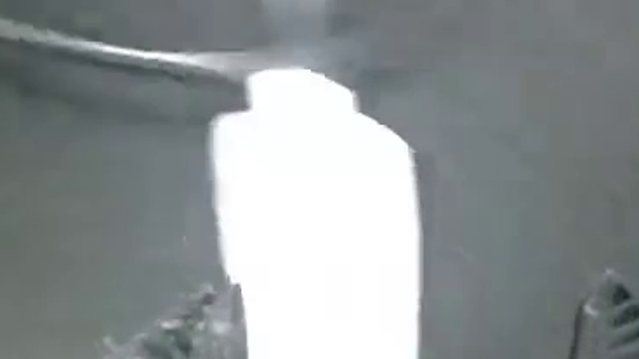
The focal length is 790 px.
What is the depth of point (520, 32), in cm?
15.7
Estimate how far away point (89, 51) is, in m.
0.143
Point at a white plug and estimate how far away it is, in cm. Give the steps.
Location: (315, 186)
Opposite edges: (221, 241), (419, 227)
Span in the image = √((419 - 221)² + (241 - 227)²) = 198 px
True span ≈ 4.0 cm
Depth = focal length · true span / span in the image = 790 · 4.0 / 198 = 16.0 cm
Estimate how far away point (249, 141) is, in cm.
15.1
